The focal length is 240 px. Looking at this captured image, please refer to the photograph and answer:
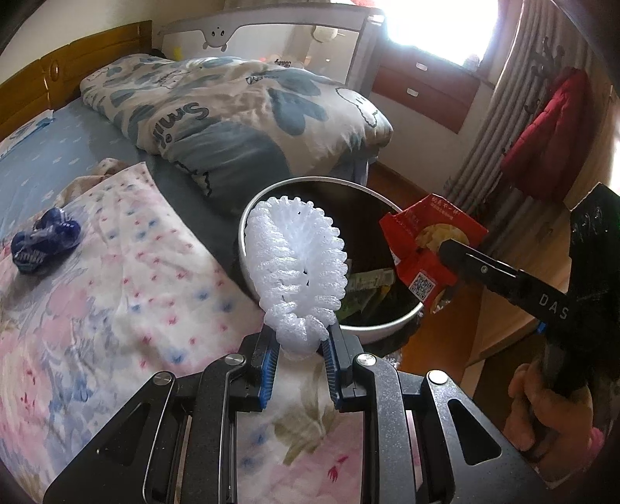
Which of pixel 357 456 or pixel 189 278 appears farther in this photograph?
pixel 189 278

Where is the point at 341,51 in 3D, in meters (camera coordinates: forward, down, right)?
(0.625, -0.733, 0.156)

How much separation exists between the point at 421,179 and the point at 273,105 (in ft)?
4.565

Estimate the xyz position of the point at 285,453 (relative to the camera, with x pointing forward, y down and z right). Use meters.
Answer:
(0.115, 0.129, -0.009)

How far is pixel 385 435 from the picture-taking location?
4.4 cm

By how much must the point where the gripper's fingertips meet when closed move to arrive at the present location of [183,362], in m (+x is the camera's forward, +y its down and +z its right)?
(0.014, 0.043, -0.082)

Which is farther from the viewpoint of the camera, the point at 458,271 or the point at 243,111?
the point at 243,111

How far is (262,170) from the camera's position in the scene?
346 mm

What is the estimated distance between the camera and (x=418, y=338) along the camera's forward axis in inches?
33.84

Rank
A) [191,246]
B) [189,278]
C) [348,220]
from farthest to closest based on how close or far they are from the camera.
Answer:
1. [348,220]
2. [191,246]
3. [189,278]

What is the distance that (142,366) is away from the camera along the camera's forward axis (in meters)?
0.135

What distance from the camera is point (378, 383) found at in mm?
65

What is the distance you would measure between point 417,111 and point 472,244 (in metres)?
1.495

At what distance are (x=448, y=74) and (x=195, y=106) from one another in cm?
142.6

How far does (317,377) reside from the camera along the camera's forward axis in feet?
0.504

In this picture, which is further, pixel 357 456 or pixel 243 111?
pixel 243 111

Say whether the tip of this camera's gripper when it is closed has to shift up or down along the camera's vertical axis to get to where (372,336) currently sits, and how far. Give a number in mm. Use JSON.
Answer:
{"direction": "down", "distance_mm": 30}

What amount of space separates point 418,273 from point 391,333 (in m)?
0.065

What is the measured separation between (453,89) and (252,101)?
1320mm

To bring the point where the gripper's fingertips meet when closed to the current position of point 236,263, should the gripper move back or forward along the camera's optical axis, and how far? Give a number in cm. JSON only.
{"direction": "forward", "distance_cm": 8.8}

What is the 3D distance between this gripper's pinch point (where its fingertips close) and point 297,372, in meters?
0.054

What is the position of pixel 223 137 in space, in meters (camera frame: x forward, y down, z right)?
(0.331, -0.182, -0.117)

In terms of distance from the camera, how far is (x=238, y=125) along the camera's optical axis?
345mm

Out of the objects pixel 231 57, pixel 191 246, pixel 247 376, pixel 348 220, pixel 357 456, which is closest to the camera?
pixel 247 376

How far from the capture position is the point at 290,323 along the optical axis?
0.091 meters

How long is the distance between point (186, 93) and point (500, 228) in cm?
156.0

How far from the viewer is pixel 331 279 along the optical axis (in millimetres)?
107
